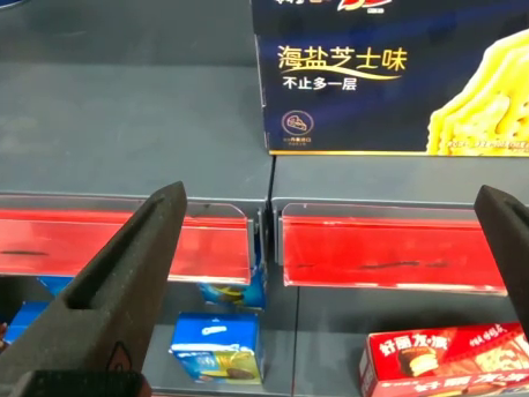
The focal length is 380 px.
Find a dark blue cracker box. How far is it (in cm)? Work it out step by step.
Location: (217, 350)
Endpoints: (170, 347), (261, 349)
Size in the image = √((261 − 170)² + (349 − 347)²) = 91 px
True size ≈ 10.7 cm
Depth = focal length × true size ÷ size in the image = 380 × 10.7 ÷ 91 = 44.7 cm
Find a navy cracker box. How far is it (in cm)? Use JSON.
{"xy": [399, 76], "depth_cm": 18.6}
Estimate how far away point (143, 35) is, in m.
0.320
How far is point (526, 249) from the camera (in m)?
0.096
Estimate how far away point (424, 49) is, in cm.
17.5
